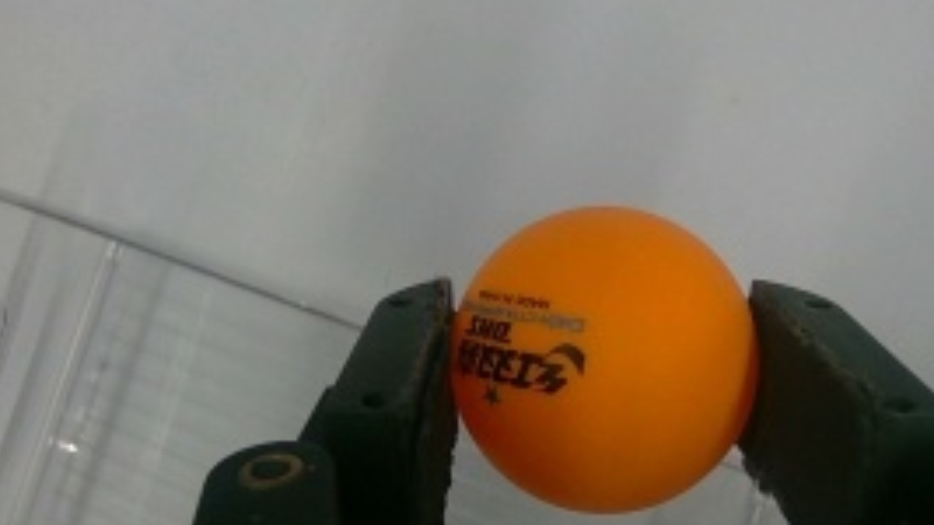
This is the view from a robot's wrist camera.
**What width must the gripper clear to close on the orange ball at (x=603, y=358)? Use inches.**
1.3 inches

